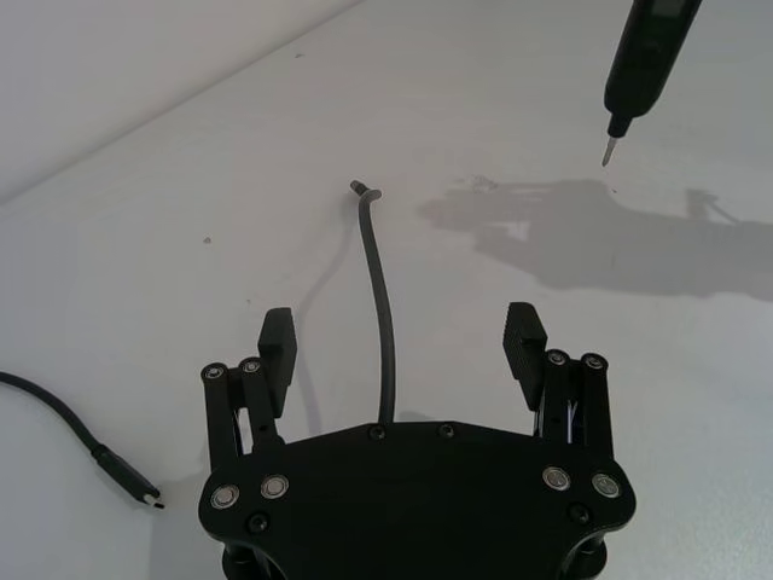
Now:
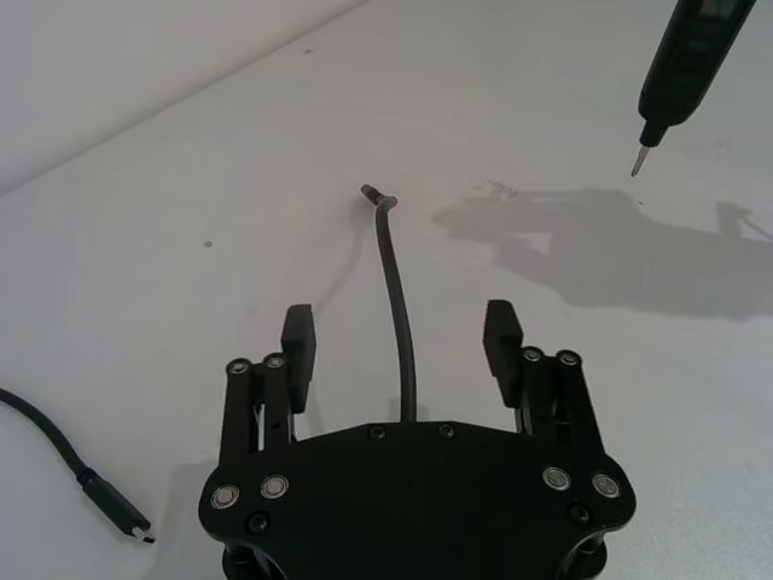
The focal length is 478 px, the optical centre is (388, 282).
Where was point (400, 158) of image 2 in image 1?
[386, 155]
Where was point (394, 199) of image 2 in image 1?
[378, 192]
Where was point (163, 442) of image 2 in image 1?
[169, 421]
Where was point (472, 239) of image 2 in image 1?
[455, 230]
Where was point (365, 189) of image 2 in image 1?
[354, 184]
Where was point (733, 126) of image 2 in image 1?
[704, 116]
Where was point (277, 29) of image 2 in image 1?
[266, 34]
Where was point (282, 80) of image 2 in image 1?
[272, 83]
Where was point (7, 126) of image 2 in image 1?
[13, 134]
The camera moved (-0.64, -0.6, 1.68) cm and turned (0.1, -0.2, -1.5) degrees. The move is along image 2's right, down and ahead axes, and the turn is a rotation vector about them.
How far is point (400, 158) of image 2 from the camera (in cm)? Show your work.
In image 1: (386, 155)
Lens distortion: small
With the camera's turn undone = (386, 155) rotated by (-0.1, 0.2, 1.5) degrees = (391, 156)
Shift in x = 391 − 400 = -9 px, too small to triangulate
Depth by eye ≈ 34.0 cm
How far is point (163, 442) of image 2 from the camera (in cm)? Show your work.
In image 1: (169, 421)
Lens distortion: small
With the camera's turn undone = (169, 421) rotated by (-0.1, 0.2, 1.5) degrees = (167, 416)
Shift in y = 416 − 442 = -26 px
Pixels from centre = 416 − 282 = 134 px
Depth = (focal length × move down − pixels from centre × move ahead) ÷ shift = (478 × (-0.6) − 134 × 1.68) ÷ (-26) = (-286.8 − 225.12) ÷ (-26) = -511.92 ÷ (-26) = 19.7 cm
